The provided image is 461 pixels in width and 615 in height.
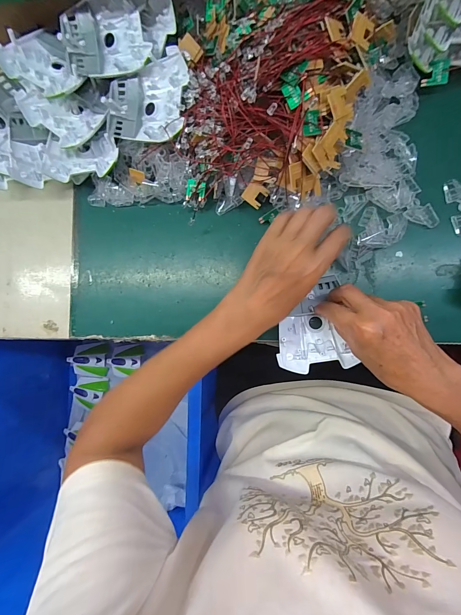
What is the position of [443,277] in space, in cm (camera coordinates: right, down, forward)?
(24.5, -3.4, 33.6)

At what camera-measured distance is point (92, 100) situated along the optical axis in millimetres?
389

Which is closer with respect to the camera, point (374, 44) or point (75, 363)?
point (374, 44)

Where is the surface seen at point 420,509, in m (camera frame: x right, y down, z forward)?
(0.157, 0.167, 0.241)

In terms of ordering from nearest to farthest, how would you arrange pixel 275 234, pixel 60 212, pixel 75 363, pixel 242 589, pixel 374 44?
pixel 242 589 → pixel 275 234 → pixel 374 44 → pixel 60 212 → pixel 75 363

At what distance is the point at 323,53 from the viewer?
0.284 m

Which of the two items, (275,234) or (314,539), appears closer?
(314,539)

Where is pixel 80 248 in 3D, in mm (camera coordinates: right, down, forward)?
(-216, -85, 420)

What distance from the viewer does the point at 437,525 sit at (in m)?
0.224

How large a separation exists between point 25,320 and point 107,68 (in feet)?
1.162

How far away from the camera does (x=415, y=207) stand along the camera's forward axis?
335 mm

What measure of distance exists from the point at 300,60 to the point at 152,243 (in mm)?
259

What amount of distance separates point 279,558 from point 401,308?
0.228 meters

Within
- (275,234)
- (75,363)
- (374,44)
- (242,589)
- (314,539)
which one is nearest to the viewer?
(242,589)

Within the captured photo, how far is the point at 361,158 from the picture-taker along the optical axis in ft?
1.082

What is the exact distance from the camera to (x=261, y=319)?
28.6 centimetres

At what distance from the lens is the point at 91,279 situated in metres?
0.411

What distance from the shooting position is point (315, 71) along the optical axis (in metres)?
0.291

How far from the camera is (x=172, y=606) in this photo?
211 mm

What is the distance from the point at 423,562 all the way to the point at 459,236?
0.318 meters

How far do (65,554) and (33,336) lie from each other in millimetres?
302

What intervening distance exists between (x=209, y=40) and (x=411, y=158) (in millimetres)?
269

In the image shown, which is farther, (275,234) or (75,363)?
(75,363)
